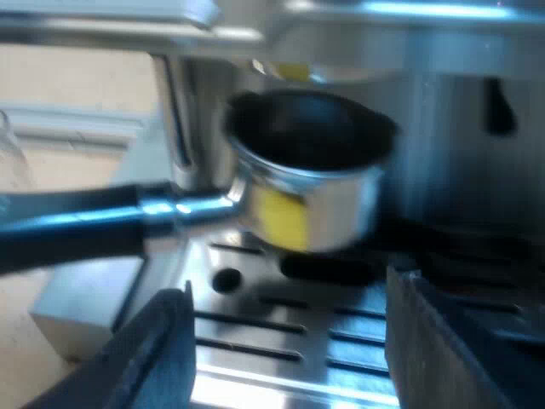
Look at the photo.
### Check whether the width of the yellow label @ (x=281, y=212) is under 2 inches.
Yes

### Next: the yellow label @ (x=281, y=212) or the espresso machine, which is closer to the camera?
The yellow label

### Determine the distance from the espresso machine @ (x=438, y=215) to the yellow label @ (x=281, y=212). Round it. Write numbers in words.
Six inches

